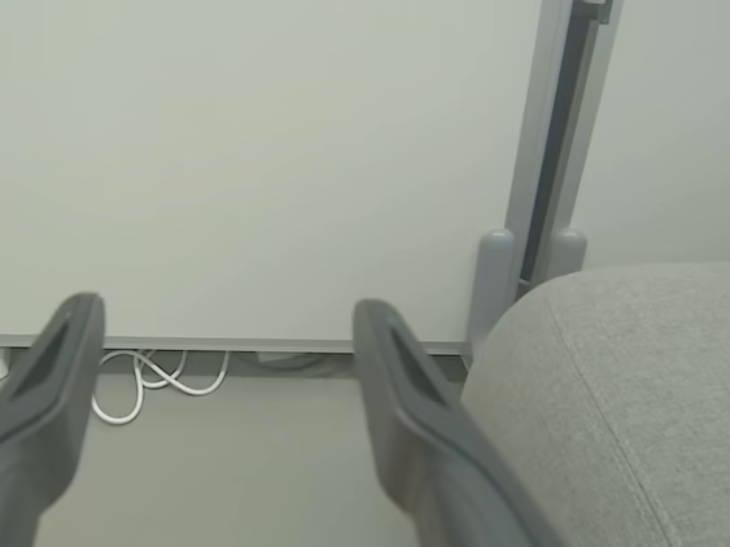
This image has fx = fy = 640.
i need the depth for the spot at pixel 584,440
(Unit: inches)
14 inches
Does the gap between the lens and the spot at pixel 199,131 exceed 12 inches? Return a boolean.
True
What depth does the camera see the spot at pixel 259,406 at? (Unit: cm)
85 centimetres
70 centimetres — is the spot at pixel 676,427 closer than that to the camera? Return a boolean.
True
